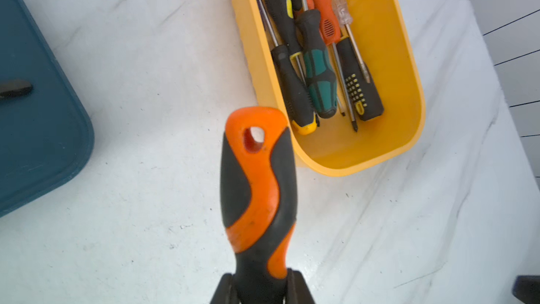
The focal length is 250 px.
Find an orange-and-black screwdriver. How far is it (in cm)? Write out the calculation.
Location: (257, 171)
Endpoints: (226, 233), (291, 233)
Span in the image = 291 - 226 = 65 px
True span ≈ 1.9 cm
Depth = focal length × true span / span in the image = 250 × 1.9 / 65 = 7.3 cm
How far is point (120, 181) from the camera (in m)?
0.197
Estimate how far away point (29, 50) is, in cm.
18.5
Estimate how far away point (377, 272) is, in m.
0.280
